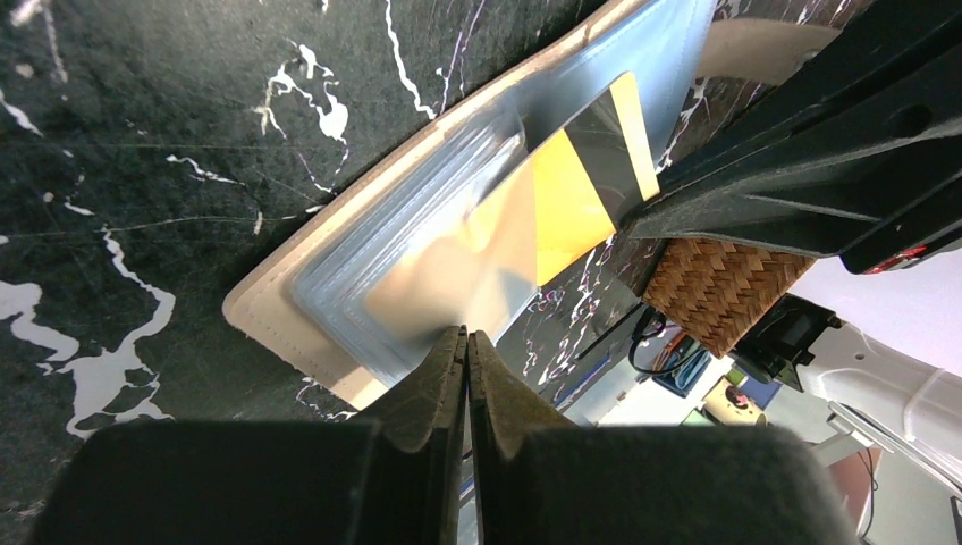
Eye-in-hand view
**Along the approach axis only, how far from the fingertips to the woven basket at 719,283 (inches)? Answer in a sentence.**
The approach-axis offset between the TCP and the woven basket at 719,283 is 5.0 in.

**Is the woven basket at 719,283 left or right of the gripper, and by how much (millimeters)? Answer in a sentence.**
The arm's lateral step to align the jaws with the woven basket at 719,283 is 171 mm right.

